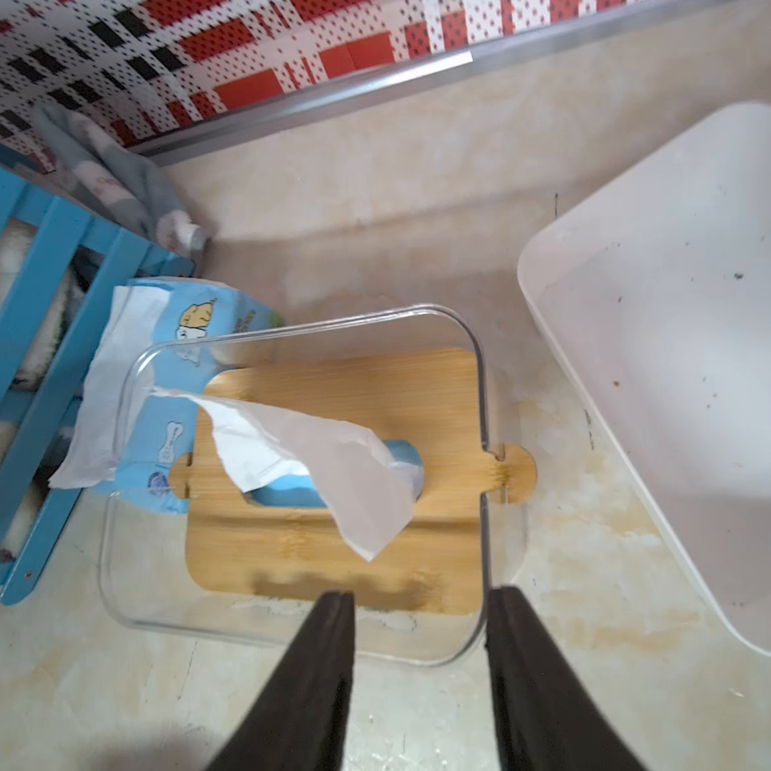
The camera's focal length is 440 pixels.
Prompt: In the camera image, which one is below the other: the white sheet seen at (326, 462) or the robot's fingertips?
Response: the robot's fingertips

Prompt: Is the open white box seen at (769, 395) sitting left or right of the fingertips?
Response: right

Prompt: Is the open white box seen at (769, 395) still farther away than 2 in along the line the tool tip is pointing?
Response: yep

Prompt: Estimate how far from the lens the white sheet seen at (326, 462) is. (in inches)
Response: 6.4 in

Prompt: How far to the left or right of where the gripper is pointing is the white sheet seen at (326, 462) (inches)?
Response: left 1.3 in

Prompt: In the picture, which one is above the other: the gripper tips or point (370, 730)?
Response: the gripper tips

